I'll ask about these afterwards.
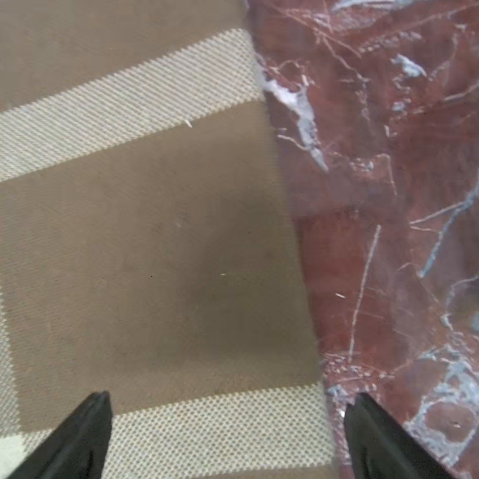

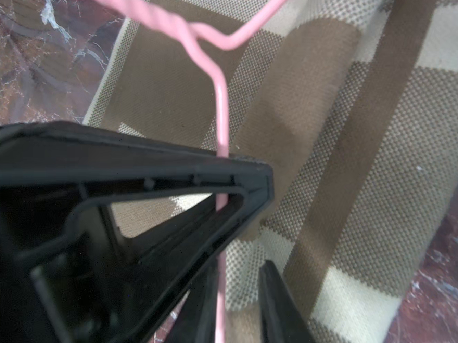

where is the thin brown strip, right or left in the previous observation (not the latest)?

left

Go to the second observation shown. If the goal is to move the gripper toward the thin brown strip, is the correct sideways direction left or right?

right

